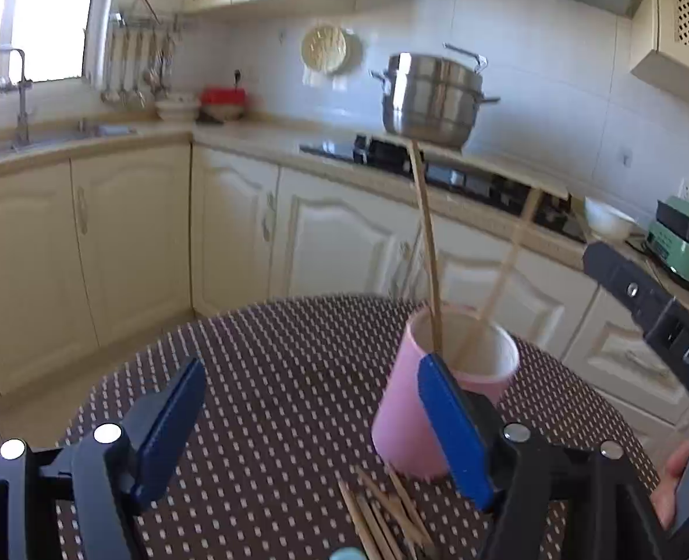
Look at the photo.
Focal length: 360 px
Which lies at a shorter distance from the camera: the spot at (152, 488) or the loose chopsticks at (389, 537)?
the spot at (152, 488)
Need the closer of the cup at (407, 418) and the spot at (107, 368) to the camera.
the cup at (407, 418)
What is the distance between the camera and the spot at (531, 450) in centimetres? A rough figure will do.
7 cm
What is the depth value of the spot at (371, 108) in centimetres? A rough figure will do.
131 cm
Estimate depth: the spot at (269, 452). In centimetres, please. A rough figure will do.
24 cm
